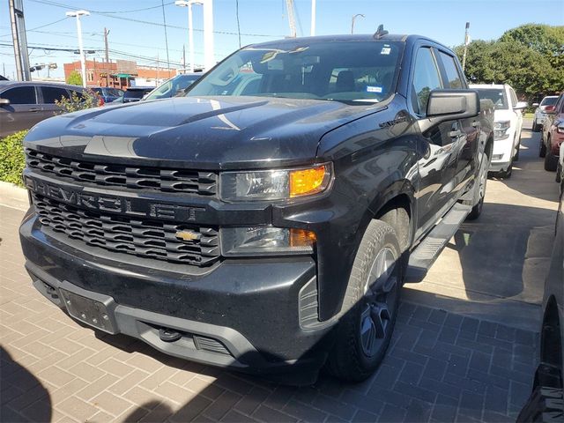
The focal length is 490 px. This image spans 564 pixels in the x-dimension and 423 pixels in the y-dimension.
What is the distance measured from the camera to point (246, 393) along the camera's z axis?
9.02ft

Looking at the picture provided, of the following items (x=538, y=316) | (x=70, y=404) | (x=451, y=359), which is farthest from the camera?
(x=538, y=316)

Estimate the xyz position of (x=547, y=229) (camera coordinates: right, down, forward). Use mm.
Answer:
(3310, 225, 6055)

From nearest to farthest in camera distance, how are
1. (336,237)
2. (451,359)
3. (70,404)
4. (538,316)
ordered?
1. (336,237)
2. (70,404)
3. (451,359)
4. (538,316)

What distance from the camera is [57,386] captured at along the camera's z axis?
279cm

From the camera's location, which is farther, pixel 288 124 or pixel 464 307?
pixel 464 307

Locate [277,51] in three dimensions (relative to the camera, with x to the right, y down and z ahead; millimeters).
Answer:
(-40, -1320, 4012)

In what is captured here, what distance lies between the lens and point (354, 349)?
8.16 ft

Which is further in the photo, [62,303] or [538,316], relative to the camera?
[538,316]

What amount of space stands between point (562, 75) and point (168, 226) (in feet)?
170

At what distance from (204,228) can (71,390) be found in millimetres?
1400

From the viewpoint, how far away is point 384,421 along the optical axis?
2.51 m

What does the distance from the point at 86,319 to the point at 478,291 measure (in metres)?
3.22

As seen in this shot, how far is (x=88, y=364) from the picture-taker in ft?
9.89

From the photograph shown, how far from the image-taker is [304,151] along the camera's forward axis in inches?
83.0

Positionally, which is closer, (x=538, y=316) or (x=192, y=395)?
(x=192, y=395)

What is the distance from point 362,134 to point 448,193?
2.07 meters

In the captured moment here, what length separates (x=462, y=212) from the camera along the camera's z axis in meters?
4.95

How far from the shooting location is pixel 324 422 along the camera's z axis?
2502 millimetres

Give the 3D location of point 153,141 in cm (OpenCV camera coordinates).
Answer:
(-58, -32, 221)

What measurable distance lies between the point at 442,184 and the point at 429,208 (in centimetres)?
35

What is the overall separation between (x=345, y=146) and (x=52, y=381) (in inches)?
85.2

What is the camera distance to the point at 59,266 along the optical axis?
255 centimetres
